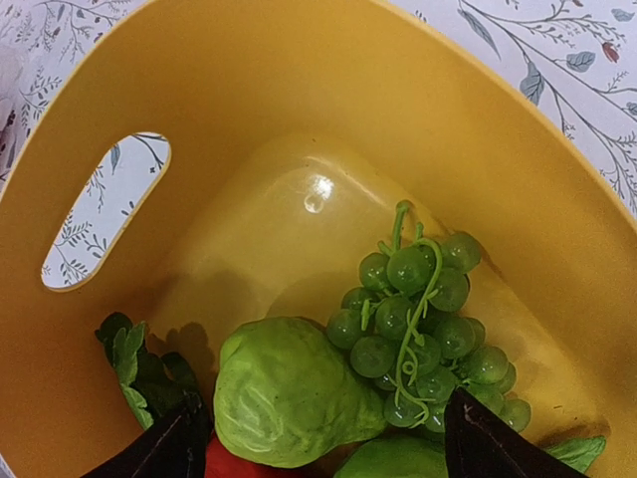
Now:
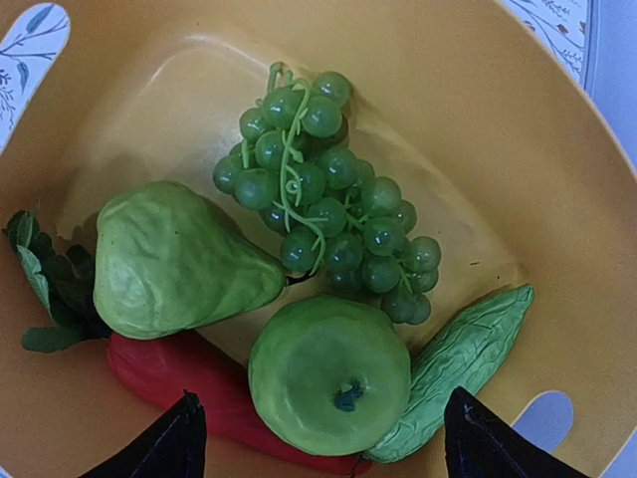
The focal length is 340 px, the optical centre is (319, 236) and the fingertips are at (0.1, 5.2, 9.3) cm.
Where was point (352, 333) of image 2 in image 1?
out of view
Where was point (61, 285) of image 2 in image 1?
[153, 390]
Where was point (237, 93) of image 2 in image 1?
[354, 226]
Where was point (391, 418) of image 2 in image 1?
out of view
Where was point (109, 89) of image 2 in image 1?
[214, 201]
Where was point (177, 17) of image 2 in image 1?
[292, 133]
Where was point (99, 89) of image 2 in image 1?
[202, 201]
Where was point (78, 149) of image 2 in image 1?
[177, 258]
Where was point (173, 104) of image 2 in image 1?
[283, 226]
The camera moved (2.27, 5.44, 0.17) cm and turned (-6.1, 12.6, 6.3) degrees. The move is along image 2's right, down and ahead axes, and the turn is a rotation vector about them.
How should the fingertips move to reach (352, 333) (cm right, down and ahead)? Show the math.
Match in image 1: out of view, so can't triangulate
Estimated depth ≈ 12.4 cm
Right of the camera = (x − centre x) × depth ÷ focal length = (352 − 319) × 12.4 ÷ 340 = 1.2 cm
Down from the camera = (y − centre y) × depth ÷ focal length = (333 − 236) × 12.4 ÷ 340 = 3.5 cm
From the fingertips = (right, down, depth) − fingertips = (1.2, 3.5, 12.4) − (0.1, 5.2, 9.3) = (1.1, -1.7, 3.1) cm
Between the fingers? no
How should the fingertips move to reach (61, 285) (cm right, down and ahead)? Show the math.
Match in image 1: (153, 390)
Lens distortion: too large to triangulate
Estimated depth ≈ 14.6 cm
Right of the camera ≈ -14.0 cm
Down from the camera ≈ 2.6 cm
From the fingertips = (right, down, depth) − fingertips = (-14.0, 2.6, 14.6) − (0.1, 5.2, 9.3) = (-14.1, -2.6, 5.3) cm
Between the fingers? no
